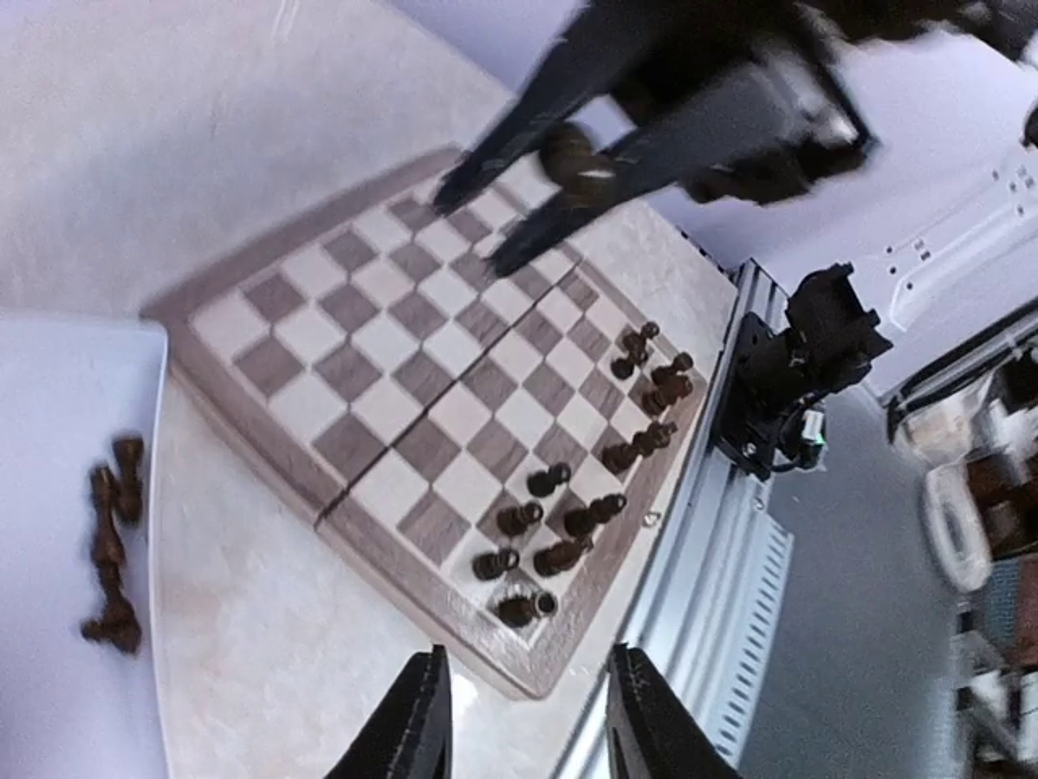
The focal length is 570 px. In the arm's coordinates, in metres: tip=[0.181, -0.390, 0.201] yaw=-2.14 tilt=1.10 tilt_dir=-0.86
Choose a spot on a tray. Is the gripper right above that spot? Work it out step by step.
Tray: pixel (81, 380)
Spot straight below the gripper: (333, 695)
Offset right in the picture ≈ -0.157 m
Offset up in the picture ≈ 0.127 m
Picture right, in the arm's axes = (cos(yaw), sin(yaw)) = (cos(-2.14), sin(-2.14)) = (-0.539, -0.842)
Picture up, in the arm's axes = (-sin(yaw), cos(yaw)) = (0.842, -0.539)
Move = offset right × picture right + offset up × picture up = -0.157 × (-0.539, -0.842) + 0.127 × (0.842, -0.539) = (0.192, 0.064) m
Goal = tip + move = (0.181, -0.390) + (0.192, 0.064) = (0.373, -0.326) m
Length of the move = √(0.192² + 0.064²) = 0.202 m
Lined up (within 0.02 m)? 0.202 ≥ 0.02, so no
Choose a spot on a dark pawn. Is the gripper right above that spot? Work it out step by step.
Dark pawn: pixel (542, 482)
Spot straight below the gripper: (333, 695)
Offset right in the picture ≈ 0.098 m
Offset up in the picture ≈ 0.119 m
Picture right, in the arm's axes = (cos(yaw), sin(yaw)) = (cos(-2.14), sin(-2.14)) = (-0.539, -0.842)
Picture up, in the arm's axes = (-sin(yaw), cos(yaw)) = (0.842, -0.539)
Move = offset right × picture right + offset up × picture up = 0.098 × (-0.539, -0.842) + 0.119 × (0.842, -0.539) = (0.047, -0.147) m
Goal = tip + move = (0.181, -0.390) + (0.047, -0.147) = (0.228, -0.537) m
Length of the move = √(0.047² + (-0.147)²) = 0.154 m
Lined up (within 0.02 m)? 0.154 ≥ 0.02, so no
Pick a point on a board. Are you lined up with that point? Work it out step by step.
Board: pixel (394, 382)
Spot straight below the gripper: (333, 695)
Offset right in the picture ≈ 0.011 m
Offset up in the picture ≈ 0.163 m
Picture right, in the arm's axes = (cos(yaw), sin(yaw)) = (cos(-2.14), sin(-2.14)) = (-0.539, -0.842)
Picture up, in the arm's axes = (-sin(yaw), cos(yaw)) = (0.842, -0.539)
Move = offset right × picture right + offset up × picture up = 0.011 × (-0.539, -0.842) + 0.163 × (0.842, -0.539) = (0.131, -0.097) m
Goal = tip + move = (0.181, -0.390) + (0.131, -0.097) = (0.312, -0.487) m
Length of the move = √(0.131² + (-0.097)²) = 0.163 m
Lined up (within 0.02 m)? 0.163 ≥ 0.02, so no
